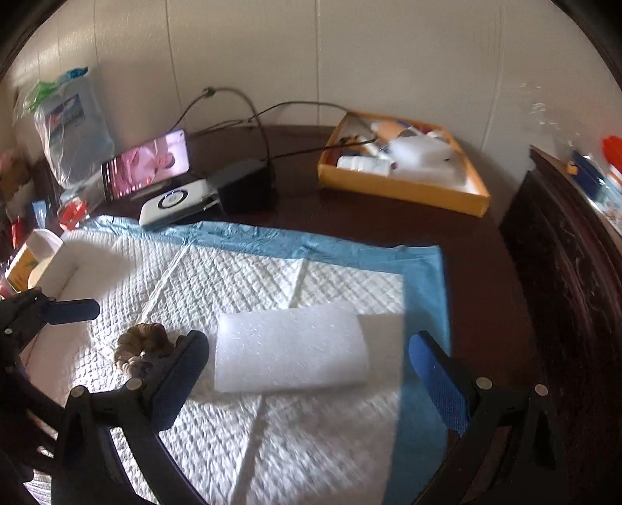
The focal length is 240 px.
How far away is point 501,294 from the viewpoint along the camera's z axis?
0.166 m

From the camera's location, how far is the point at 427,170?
26.6cm

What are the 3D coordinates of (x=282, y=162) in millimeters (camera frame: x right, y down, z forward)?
(-39, -149, 332)

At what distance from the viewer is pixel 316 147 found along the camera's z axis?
1.212ft

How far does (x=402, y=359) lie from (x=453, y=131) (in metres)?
0.511

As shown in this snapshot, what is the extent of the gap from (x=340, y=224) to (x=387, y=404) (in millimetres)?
165

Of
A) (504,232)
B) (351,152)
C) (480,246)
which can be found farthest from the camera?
(504,232)

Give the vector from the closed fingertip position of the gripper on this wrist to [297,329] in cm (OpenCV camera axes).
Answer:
(-0.8, 0.3, 0.9)

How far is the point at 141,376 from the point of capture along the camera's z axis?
4.57 inches

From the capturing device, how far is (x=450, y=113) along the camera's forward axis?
373mm

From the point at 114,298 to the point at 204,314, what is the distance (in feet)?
0.362

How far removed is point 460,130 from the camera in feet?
1.288

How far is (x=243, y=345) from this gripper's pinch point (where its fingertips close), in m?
0.042

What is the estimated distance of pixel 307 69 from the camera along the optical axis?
38.8 centimetres

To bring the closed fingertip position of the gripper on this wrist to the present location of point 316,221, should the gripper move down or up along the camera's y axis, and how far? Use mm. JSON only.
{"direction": "up", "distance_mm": 77}

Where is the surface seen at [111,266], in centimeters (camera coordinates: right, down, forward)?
(-22.4, 0.4, 20.5)

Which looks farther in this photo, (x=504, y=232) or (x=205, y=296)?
(x=504, y=232)

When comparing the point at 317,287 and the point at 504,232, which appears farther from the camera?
the point at 504,232

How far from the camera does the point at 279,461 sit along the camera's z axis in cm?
10.1

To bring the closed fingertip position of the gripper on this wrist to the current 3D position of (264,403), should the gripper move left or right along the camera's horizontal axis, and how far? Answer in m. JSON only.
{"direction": "left", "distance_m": 0.028}

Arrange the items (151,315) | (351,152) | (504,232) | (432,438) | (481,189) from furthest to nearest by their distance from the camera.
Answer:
(504,232) → (351,152) → (481,189) → (151,315) → (432,438)

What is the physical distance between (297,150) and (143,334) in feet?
1.120

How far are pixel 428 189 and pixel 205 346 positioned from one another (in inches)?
10.08

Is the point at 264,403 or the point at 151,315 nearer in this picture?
the point at 264,403

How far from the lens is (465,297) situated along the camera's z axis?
0.550 ft

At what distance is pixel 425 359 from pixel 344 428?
0.220 feet

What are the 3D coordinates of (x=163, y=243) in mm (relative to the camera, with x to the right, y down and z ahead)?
(-157, -21, 224)
